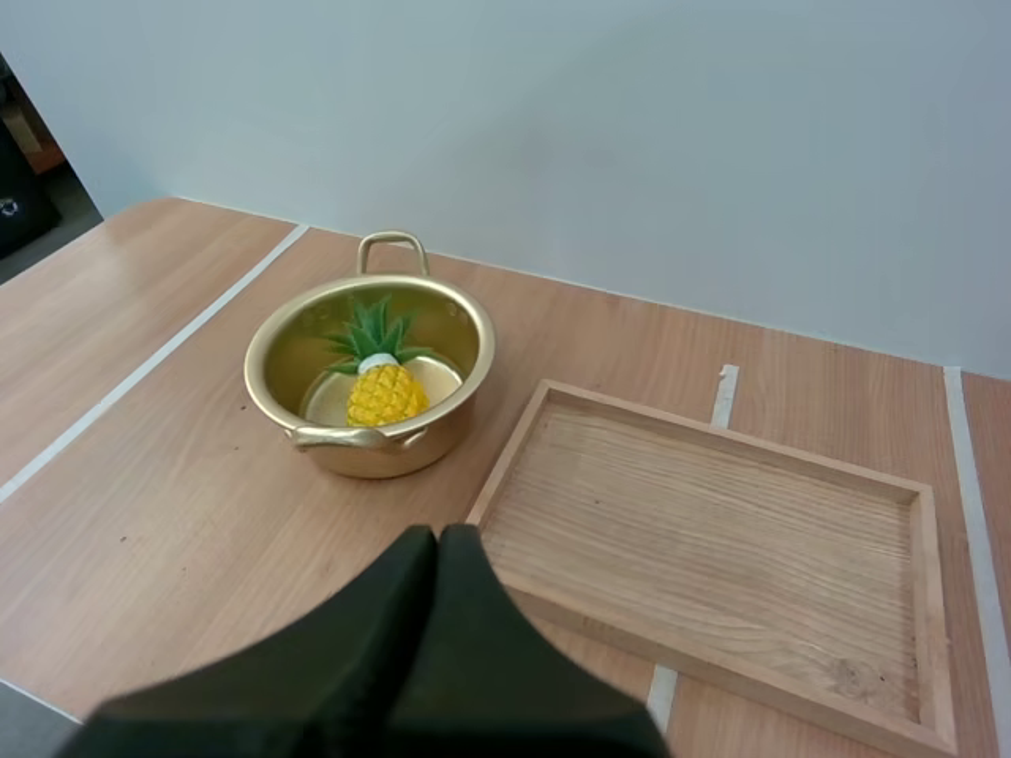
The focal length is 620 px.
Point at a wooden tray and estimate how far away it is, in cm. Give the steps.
Position in the image: (766, 569)
Edge pixels: (497, 464), (945, 632)
Size in pixels = sqrt((945 - 497)^2 + (632 - 464)^2) = 478 px
Physical size: about 26.1 cm
Depth = focal length * physical size / size in pixels = 620 * 26.1 / 478 = 33.9 cm
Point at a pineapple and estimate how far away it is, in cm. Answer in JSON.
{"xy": [387, 395], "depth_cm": 40.0}
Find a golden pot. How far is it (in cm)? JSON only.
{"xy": [289, 382], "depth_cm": 44.3}
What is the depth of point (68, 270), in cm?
60.6
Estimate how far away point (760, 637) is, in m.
0.334
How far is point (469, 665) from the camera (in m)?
0.064
